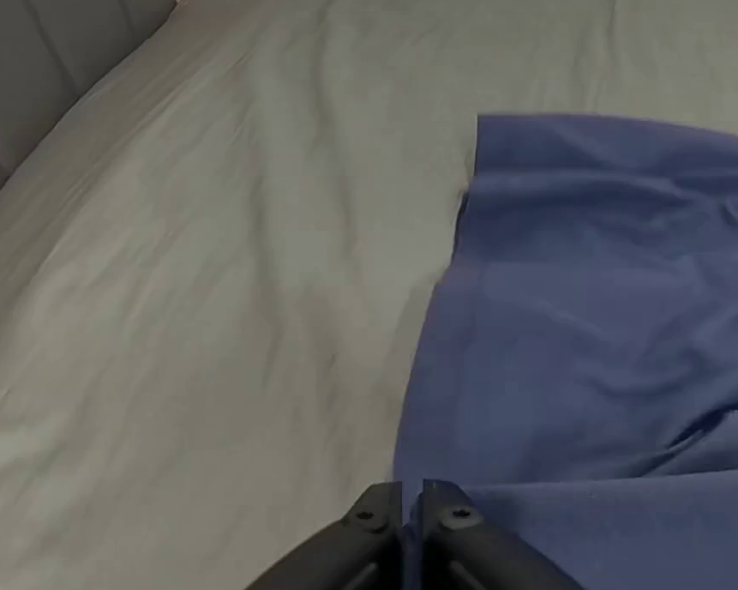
Input: Guess how far the point at column 166, row 238 is from the lens.
a: 1038 millimeters
b: 560 millimeters
c: 302 millimeters
Output: c: 302 millimeters
Input: Compute the depth of the point at column 722, row 415 in camera coordinates.
a: 294 millimeters
b: 158 millimeters
Output: b: 158 millimeters
Input: Report the depth value at the point at column 501, row 407.
a: 88 millimeters
b: 393 millimeters
c: 186 millimeters
Output: c: 186 millimeters
Input: From where this photo was taken, how far away is the point at column 591, row 187?
a: 232 millimeters
b: 106 millimeters
c: 508 millimeters
Output: a: 232 millimeters
Input: Compare the point at column 496, row 166 with the point at column 107, row 544: which one is closer to the camera?
a: the point at column 107, row 544
b: the point at column 496, row 166
Output: a: the point at column 107, row 544
Input: Is distance camera to the point at column 693, row 187 smaller than 600 millimeters?
a: No
b: Yes
Output: b: Yes
